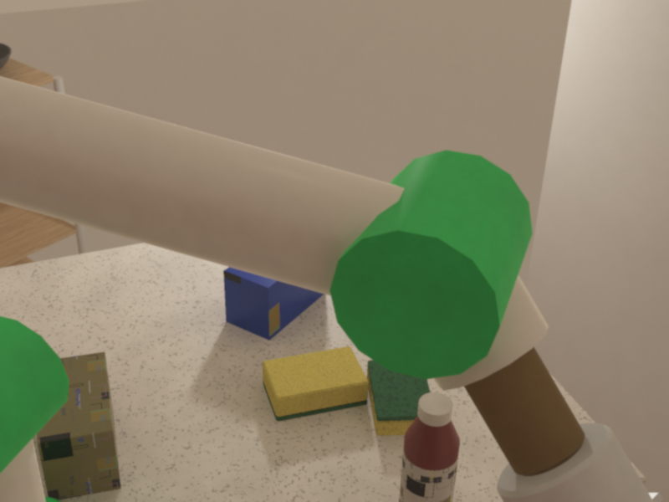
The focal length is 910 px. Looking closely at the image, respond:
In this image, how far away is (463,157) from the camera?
580 millimetres

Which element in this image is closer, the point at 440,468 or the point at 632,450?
the point at 440,468

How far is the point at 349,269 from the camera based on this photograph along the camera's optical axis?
0.53 meters

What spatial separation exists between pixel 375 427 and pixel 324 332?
0.18m

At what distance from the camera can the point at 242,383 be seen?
3.383ft

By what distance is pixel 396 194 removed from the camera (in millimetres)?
549

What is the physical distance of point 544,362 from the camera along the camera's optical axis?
1.62 m

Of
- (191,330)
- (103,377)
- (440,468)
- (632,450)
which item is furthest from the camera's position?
(632,450)

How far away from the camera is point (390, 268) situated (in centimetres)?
51.6

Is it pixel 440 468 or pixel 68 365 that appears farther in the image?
pixel 68 365

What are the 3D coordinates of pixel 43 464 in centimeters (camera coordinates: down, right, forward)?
(19.9, -27.1, 85.2)

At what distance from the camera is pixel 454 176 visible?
55.8 cm

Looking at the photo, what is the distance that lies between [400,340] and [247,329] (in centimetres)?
59.1

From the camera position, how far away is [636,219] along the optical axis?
1311 millimetres

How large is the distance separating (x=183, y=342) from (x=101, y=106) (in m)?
0.56

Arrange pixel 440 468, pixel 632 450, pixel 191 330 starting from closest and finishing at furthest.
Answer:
pixel 440 468 → pixel 191 330 → pixel 632 450

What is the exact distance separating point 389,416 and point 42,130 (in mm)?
526

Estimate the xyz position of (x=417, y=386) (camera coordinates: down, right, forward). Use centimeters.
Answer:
(14.7, 9.0, 99.1)

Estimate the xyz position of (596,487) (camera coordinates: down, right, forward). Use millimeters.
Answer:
(138, 153, 535)

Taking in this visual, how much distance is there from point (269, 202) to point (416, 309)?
0.348 feet

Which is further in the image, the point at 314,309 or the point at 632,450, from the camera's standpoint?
the point at 632,450

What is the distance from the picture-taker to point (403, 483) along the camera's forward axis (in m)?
0.84

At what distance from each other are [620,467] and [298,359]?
51.6 cm
